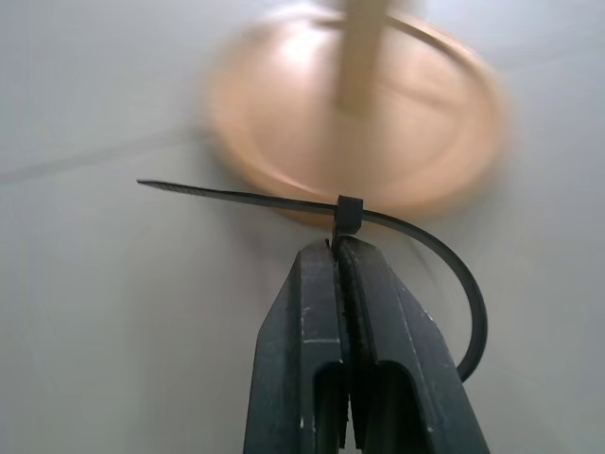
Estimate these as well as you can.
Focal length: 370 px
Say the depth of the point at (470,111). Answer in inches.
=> 6.6 inches
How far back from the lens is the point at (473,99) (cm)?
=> 16.9 centimetres
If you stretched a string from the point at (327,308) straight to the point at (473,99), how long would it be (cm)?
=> 14.7 centimetres
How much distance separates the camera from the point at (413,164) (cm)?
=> 15.4 centimetres
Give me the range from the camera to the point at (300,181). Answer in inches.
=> 5.8 inches
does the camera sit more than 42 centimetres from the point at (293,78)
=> No
